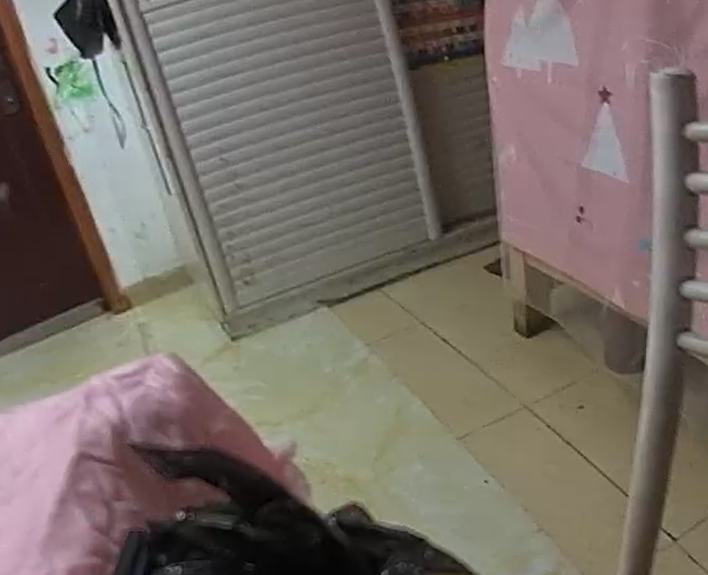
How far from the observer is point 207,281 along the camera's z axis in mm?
1957

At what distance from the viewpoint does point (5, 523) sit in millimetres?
217

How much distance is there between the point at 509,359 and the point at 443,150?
31.87 inches

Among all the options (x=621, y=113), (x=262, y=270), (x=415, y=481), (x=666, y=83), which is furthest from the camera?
(x=262, y=270)

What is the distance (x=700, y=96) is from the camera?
3.215ft

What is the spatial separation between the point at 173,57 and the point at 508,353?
118.0 cm

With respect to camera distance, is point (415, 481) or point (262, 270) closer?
point (415, 481)

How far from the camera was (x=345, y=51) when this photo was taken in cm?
183.0

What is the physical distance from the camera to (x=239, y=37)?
1697 mm

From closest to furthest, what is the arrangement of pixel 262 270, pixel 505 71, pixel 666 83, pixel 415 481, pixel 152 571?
pixel 152 571, pixel 666 83, pixel 415 481, pixel 505 71, pixel 262 270

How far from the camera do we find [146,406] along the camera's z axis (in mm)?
311

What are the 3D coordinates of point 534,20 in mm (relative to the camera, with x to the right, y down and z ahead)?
(398, -581, 1272)

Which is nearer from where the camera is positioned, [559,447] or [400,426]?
[559,447]

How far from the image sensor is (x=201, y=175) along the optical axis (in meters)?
1.777

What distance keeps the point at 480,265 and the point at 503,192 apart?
59.4cm

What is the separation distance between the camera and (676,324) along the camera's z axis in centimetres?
40.8

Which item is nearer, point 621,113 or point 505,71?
point 621,113

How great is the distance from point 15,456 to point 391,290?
1.823 metres

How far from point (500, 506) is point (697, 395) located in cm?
46.9

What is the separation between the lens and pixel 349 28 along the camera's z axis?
181.4 centimetres

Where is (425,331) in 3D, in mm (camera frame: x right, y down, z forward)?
(201, 119, 1805)

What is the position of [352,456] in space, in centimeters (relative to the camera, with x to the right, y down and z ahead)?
(0.0, 36.9, 139.3)

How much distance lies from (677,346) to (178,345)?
1801mm
